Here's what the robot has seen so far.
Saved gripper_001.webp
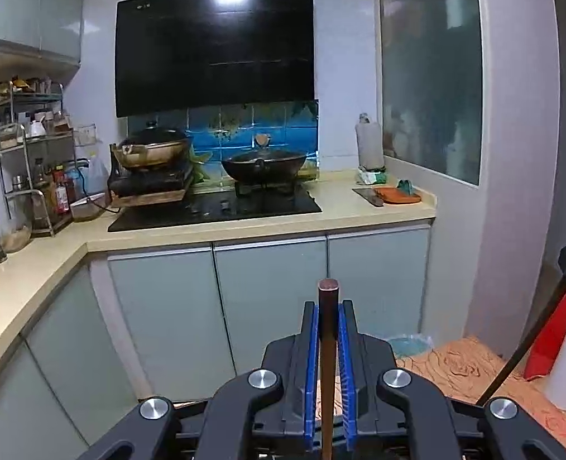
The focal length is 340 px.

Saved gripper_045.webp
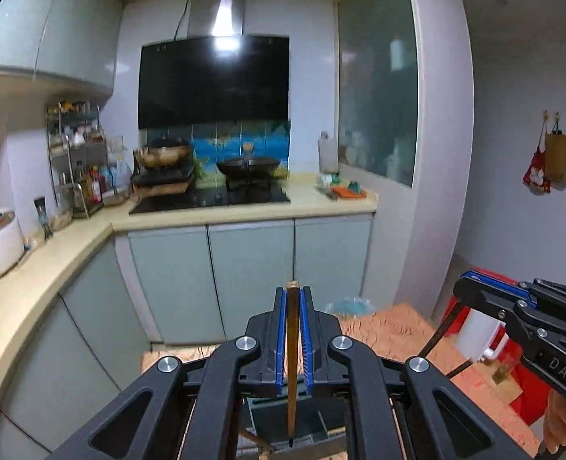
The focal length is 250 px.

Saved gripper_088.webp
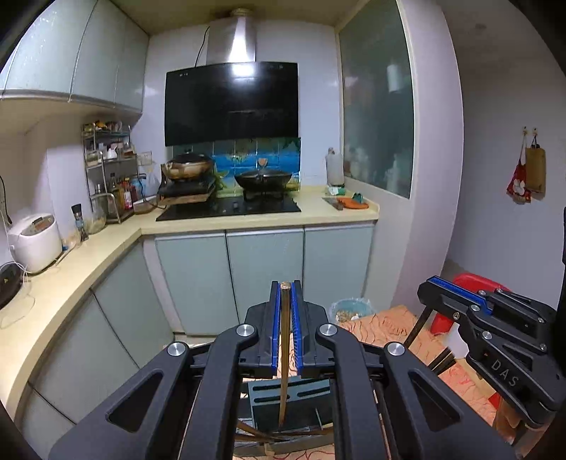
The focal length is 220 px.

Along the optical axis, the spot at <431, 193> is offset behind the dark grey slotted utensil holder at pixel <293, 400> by 546 mm.
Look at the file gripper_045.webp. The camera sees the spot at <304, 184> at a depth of 1422 mm.
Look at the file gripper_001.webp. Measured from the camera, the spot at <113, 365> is 1095 mm away.
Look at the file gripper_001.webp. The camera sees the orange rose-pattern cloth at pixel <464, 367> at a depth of 533 mm.
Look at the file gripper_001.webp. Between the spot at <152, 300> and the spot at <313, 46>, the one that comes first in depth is the spot at <152, 300>.
